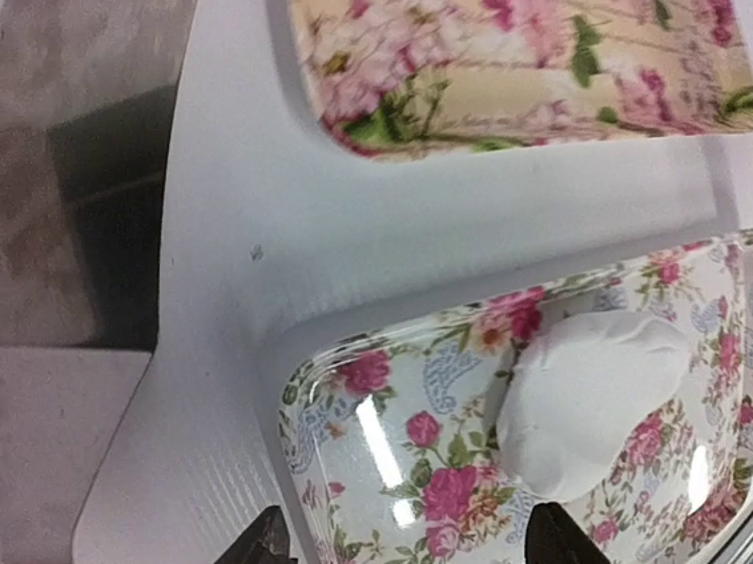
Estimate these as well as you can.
Which way must the beige flowered tray at (532, 53) move to reach the pale blue flowered tray at (399, 439), left or right?
1: left
2: right
1: left
The beige flowered tray at (532, 53) remains still. In the picture, must the pale blue flowered tray at (399, 439) travel down or up to get to it?
1: down
2: up
2: up
